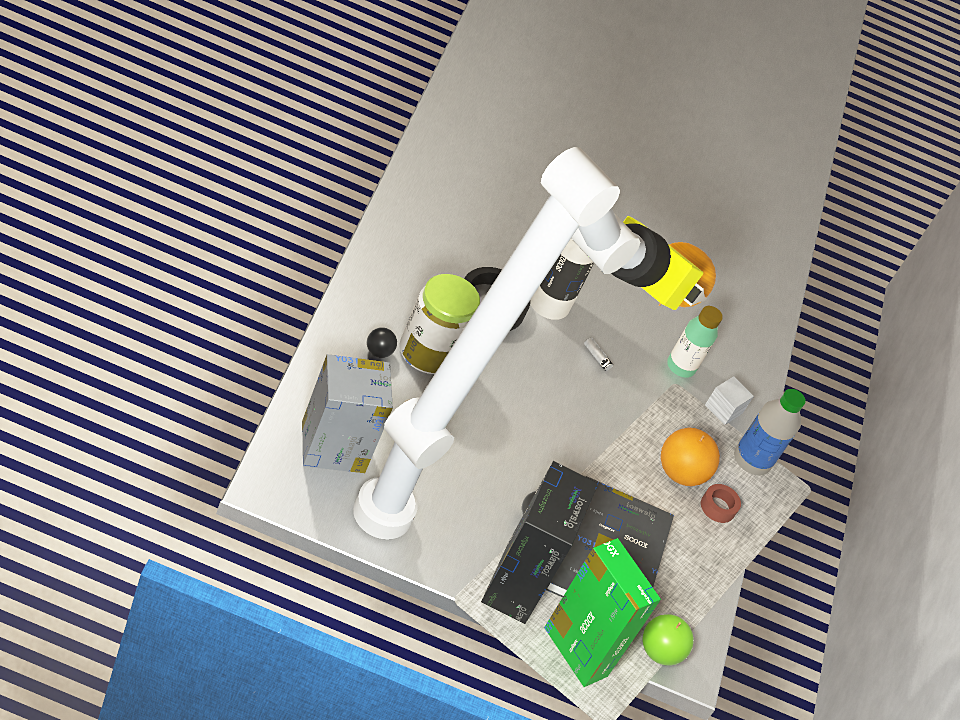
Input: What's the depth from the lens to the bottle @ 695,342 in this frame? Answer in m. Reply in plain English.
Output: Depth: 2.47 m.
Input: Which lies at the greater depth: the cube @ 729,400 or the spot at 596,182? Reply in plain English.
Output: That would be the cube @ 729,400.
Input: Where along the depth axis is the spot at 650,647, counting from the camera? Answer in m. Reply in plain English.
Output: I'd say 2.17 m.
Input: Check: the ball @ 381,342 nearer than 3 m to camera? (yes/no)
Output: Yes
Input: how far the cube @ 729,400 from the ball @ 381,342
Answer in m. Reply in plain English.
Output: Around 0.48 m.
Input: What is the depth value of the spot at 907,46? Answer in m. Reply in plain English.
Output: Around 4.35 m.
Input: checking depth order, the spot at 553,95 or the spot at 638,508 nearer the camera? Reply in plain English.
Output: Going with the spot at 638,508.
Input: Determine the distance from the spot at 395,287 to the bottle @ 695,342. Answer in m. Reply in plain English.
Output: I get 0.41 m.
